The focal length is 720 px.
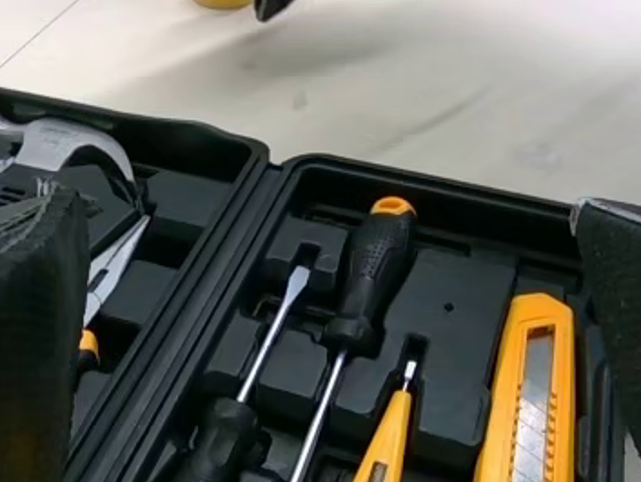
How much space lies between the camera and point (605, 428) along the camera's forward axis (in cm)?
23.0

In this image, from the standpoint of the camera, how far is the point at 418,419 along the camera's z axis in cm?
23.8

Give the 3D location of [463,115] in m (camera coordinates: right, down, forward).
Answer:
(0.084, -0.073, 0.427)

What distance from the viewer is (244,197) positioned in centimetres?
31.1

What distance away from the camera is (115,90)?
44.1 centimetres

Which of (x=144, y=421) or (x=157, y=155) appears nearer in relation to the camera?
(x=144, y=421)

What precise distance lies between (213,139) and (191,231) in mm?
59

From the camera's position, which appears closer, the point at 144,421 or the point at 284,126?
the point at 144,421

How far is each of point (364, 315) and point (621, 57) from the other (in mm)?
317

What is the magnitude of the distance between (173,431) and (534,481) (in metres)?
0.119

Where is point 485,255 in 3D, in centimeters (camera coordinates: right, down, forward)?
(7.0, 0.6, 30.7)

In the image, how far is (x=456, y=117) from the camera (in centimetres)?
42.5

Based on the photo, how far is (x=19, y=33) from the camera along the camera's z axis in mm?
500

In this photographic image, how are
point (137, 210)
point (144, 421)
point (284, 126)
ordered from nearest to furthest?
1. point (144, 421)
2. point (137, 210)
3. point (284, 126)

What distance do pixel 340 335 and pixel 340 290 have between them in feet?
0.102

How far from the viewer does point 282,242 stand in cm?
30.0

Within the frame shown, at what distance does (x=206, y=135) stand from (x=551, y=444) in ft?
0.681

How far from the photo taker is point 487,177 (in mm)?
385

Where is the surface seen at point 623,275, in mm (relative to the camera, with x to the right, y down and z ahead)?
(37, 4, 88)

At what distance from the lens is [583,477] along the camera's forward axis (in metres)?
0.223

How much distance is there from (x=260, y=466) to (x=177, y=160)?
0.171 m

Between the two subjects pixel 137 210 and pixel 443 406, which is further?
pixel 137 210

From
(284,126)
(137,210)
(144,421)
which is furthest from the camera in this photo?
(284,126)
